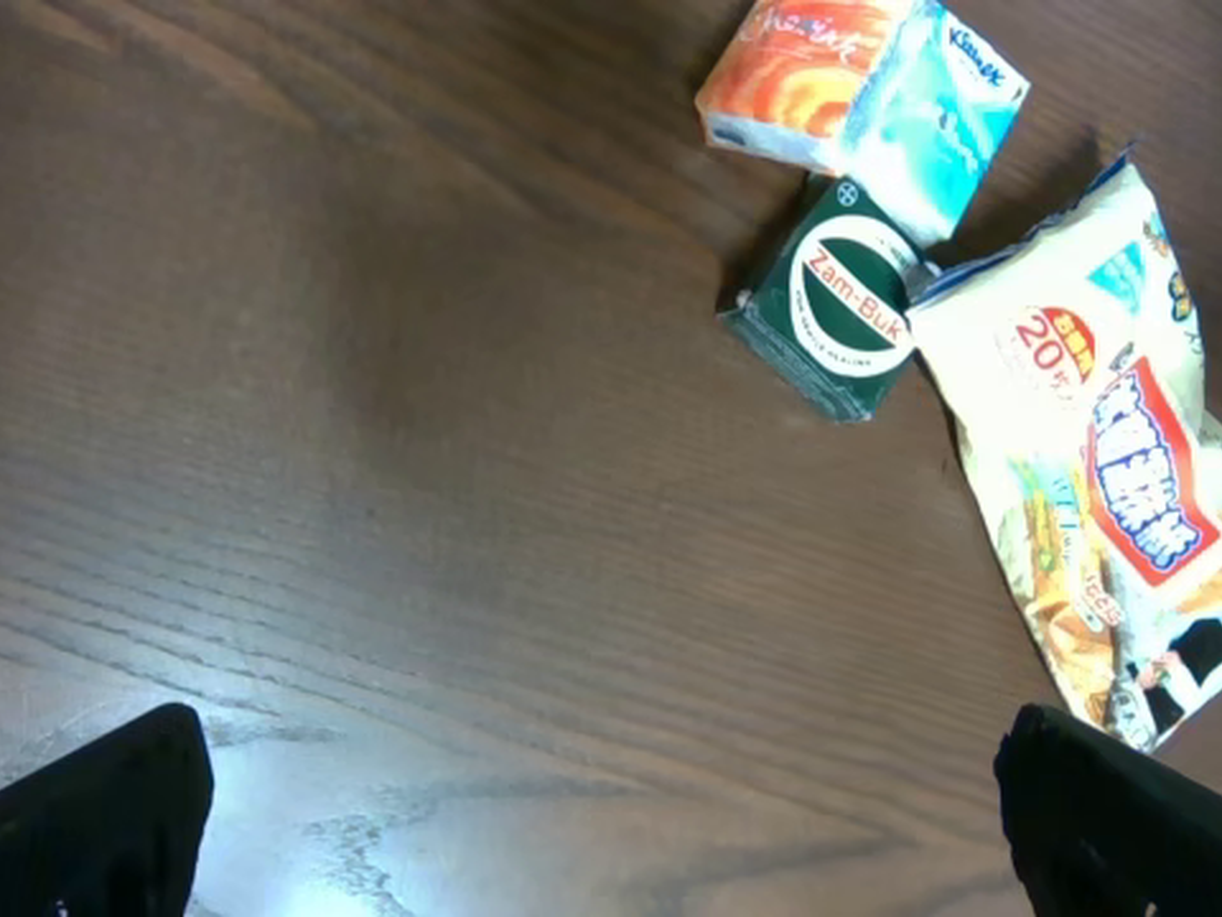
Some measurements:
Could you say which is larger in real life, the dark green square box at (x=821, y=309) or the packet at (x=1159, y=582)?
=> packet
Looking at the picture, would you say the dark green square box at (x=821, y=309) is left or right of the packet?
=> left
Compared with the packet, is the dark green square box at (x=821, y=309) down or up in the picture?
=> up
